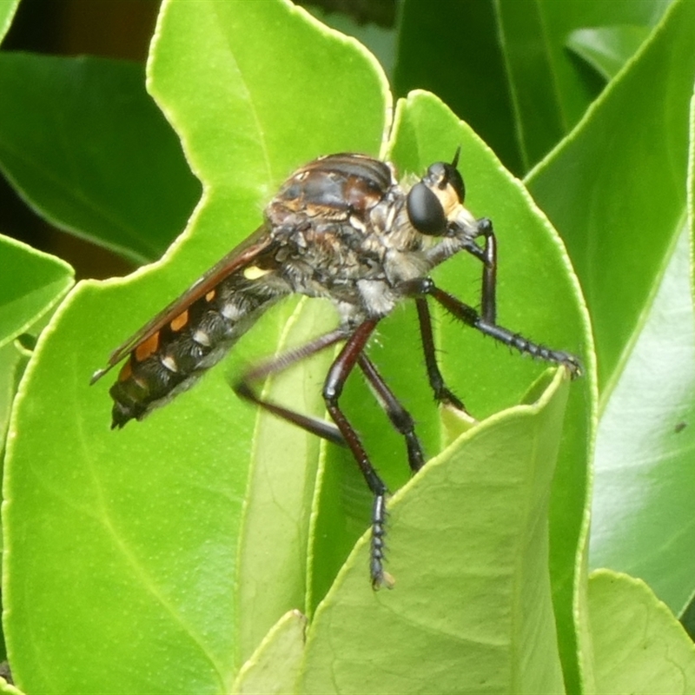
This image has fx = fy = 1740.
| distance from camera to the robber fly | 111 millimetres |
